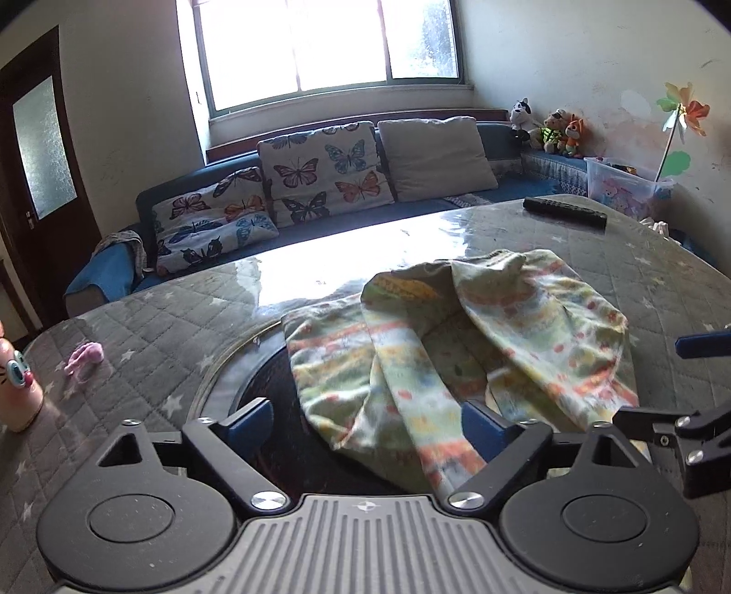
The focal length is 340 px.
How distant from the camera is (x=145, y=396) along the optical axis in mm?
281

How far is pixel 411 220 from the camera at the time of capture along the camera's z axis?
54.4cm

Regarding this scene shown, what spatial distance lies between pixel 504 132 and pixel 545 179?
39.9cm

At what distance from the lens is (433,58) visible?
85.92 inches

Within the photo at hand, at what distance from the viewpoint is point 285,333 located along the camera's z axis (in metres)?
0.334

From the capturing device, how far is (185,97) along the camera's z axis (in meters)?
1.348

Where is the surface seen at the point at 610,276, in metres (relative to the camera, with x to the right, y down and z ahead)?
(0.309, -0.057, 0.352)

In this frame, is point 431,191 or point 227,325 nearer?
point 227,325

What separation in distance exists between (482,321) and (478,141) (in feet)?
6.009

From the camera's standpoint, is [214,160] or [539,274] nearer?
[539,274]

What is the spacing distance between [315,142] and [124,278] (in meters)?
1.111

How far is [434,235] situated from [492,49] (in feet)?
8.150

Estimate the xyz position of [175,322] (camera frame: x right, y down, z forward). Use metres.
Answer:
(-0.243, 0.002, 0.382)

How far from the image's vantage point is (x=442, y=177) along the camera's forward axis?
1.700 meters

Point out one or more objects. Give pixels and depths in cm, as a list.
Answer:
- black remote (564, 210): 51.4 cm
- table (182, 329): 36.8 cm

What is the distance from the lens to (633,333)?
26.4 cm

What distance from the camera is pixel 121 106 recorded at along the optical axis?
3.972ft

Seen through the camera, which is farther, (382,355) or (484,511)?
(382,355)
